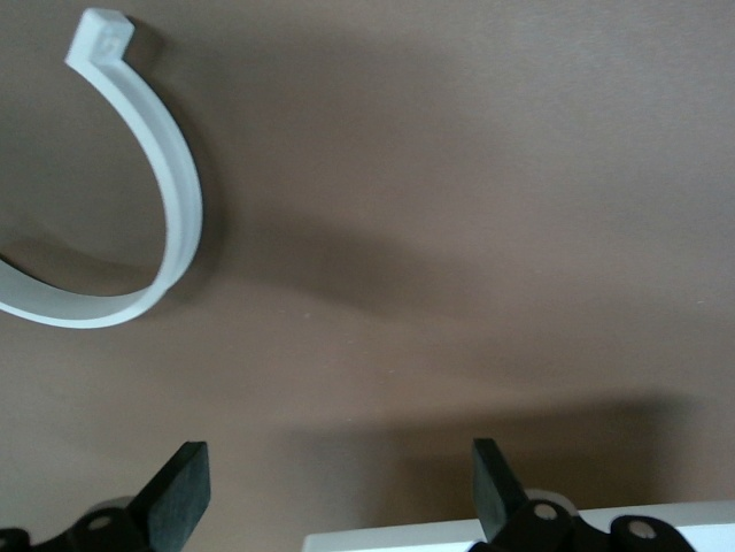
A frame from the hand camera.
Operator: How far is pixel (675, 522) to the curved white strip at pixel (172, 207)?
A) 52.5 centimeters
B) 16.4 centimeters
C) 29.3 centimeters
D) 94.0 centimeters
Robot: C)
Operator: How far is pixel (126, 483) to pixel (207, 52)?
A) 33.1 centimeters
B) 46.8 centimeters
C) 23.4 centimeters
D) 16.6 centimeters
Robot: A)
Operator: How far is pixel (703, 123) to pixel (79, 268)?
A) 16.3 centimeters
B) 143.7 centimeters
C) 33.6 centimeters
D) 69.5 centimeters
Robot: C)
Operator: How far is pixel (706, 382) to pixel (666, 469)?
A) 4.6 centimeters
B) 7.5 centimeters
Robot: B)
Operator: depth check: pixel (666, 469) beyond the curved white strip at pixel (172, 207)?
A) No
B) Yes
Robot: B)
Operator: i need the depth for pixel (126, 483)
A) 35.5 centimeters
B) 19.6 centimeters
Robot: A)
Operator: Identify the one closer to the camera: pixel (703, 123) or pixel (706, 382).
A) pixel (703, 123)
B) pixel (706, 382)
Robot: A)
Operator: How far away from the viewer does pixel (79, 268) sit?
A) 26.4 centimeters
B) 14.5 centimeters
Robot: A)
